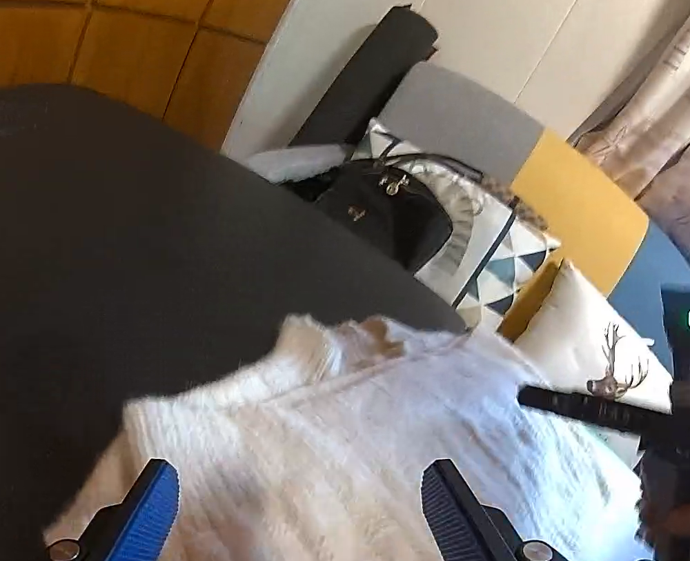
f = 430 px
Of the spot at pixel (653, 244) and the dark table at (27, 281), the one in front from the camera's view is the dark table at (27, 281).
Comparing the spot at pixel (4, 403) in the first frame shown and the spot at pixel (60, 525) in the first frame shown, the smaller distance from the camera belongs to the spot at pixel (60, 525) in the first frame shown.
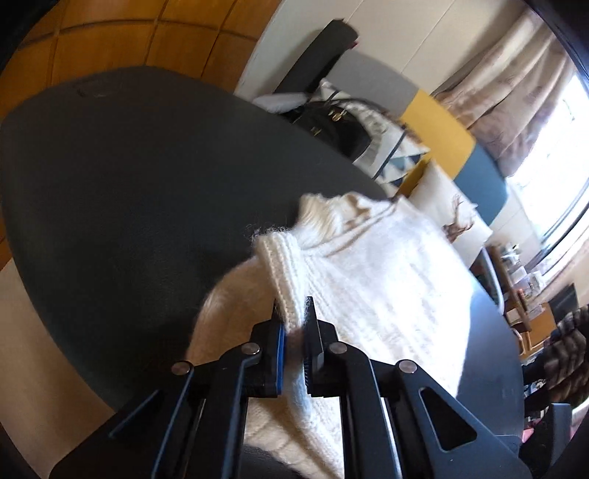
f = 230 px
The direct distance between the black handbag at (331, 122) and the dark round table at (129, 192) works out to 69.5 centimeters.
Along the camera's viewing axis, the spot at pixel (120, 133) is 19.6 centimeters out.
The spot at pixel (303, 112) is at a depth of 70.7 centimeters.
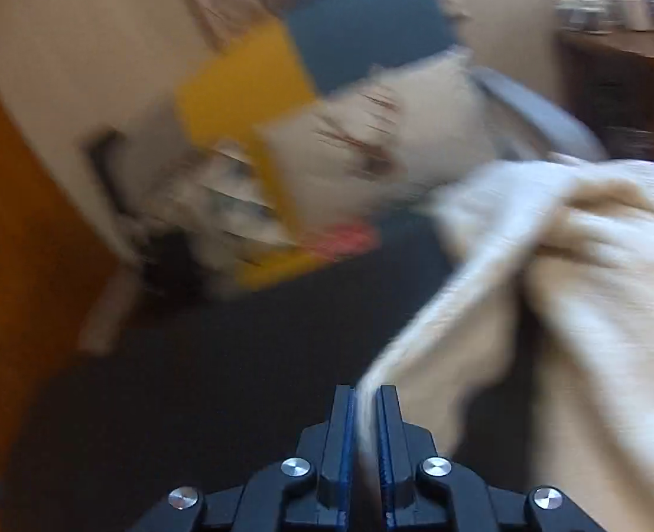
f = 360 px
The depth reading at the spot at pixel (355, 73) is 74.3 centimeters.
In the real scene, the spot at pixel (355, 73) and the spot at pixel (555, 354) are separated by 75.3 centimeters, point to point.
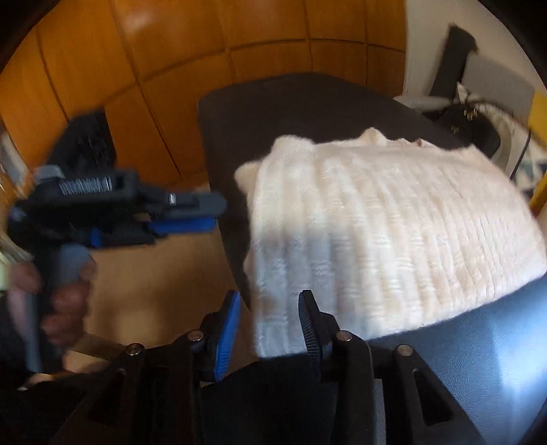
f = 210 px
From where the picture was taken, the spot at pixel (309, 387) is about 14.6 centimeters away.
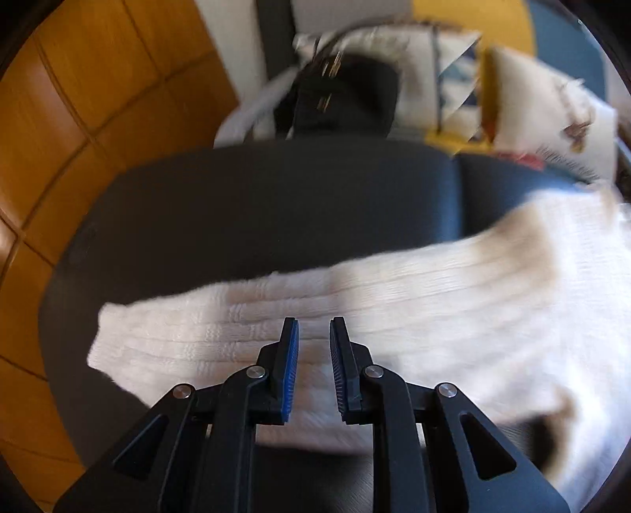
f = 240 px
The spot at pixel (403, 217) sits 23.3 centimeters from the camera.
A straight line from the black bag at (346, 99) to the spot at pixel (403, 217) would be 38.5 centimeters long.
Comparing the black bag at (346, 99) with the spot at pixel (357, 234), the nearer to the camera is the spot at pixel (357, 234).
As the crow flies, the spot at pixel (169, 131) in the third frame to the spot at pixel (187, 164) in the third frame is 15.9 centimeters.
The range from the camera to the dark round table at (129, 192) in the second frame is 15.9 centimeters.
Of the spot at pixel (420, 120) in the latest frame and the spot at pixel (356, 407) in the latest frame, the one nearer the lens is the spot at pixel (356, 407) in the latest frame.
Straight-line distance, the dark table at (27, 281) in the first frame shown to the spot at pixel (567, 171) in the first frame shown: 88.8 centimeters.
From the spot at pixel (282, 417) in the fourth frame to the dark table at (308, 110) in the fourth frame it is 55.4 centimeters.
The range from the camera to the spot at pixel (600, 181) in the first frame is 76.6 centimeters.
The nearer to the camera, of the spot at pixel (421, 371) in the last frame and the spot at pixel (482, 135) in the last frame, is the spot at pixel (421, 371) in the last frame.
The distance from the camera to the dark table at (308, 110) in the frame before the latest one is 43.9 centimeters.
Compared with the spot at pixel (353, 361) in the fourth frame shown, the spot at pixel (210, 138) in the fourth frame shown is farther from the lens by 35.1 centimeters.
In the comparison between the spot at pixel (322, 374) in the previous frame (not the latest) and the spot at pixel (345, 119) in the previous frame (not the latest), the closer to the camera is the spot at pixel (322, 374) in the previous frame (not the latest).
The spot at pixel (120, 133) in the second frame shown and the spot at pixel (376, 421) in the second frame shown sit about 33.1 centimeters from each other.
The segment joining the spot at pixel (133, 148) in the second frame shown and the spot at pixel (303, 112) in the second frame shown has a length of 66.5 centimeters.
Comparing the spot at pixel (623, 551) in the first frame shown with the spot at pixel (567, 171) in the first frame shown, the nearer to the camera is the spot at pixel (623, 551) in the first frame shown.
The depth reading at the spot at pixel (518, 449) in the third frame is 15.6 centimeters.
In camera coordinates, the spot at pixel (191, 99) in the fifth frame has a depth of 74.5 centimeters.
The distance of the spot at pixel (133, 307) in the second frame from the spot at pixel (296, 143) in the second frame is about 35.2 centimeters.
